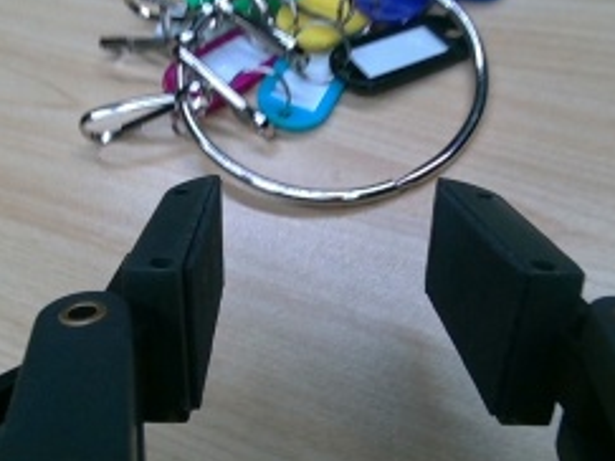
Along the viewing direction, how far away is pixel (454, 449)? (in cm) 11.2 centimetres
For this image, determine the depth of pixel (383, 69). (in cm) 15.6 centimetres
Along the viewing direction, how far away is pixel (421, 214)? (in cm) 13.9 centimetres
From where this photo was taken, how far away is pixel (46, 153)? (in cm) 15.7 centimetres
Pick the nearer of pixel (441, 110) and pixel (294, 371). Pixel (294, 371)
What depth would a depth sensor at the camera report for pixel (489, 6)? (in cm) 17.6 centimetres
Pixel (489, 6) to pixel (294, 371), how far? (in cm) 13.1 centimetres
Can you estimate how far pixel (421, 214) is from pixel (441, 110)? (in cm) 3.5 centimetres
